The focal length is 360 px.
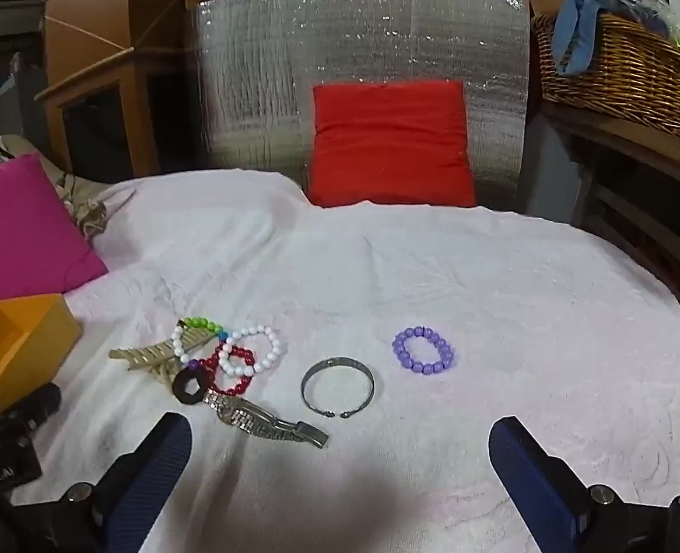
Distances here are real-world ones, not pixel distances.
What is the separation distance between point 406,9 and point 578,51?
0.51 m

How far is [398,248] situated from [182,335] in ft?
1.08

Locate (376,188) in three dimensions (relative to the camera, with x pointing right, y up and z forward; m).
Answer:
(0.083, 0.202, 0.802)

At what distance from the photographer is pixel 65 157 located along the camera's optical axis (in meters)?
0.86

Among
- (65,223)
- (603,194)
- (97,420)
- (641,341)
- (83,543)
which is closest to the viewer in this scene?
(83,543)

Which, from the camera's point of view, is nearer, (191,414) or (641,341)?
(191,414)

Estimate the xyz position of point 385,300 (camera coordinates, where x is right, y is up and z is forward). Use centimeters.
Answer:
(5.1, -2.7, 39.9)

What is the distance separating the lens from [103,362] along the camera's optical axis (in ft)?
1.07

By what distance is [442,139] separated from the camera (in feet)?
2.69

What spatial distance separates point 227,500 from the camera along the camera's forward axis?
20.4 cm

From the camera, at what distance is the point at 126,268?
0.57 m

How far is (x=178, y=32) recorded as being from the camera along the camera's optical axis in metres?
0.87

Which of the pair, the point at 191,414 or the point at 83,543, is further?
the point at 191,414

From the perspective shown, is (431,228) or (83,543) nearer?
(83,543)

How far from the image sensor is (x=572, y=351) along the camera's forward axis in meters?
0.32

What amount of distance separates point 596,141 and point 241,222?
30.39 inches

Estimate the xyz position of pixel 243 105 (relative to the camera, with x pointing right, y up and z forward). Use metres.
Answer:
(-0.291, 0.530, 0.984)

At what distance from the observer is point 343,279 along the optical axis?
45.1 cm

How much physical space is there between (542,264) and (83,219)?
2.699 ft

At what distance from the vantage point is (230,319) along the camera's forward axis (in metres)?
0.39

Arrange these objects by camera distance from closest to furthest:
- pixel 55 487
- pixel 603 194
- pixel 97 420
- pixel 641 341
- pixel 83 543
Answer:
1. pixel 83 543
2. pixel 55 487
3. pixel 97 420
4. pixel 641 341
5. pixel 603 194

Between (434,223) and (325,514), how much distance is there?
0.52 m

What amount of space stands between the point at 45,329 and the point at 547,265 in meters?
0.67
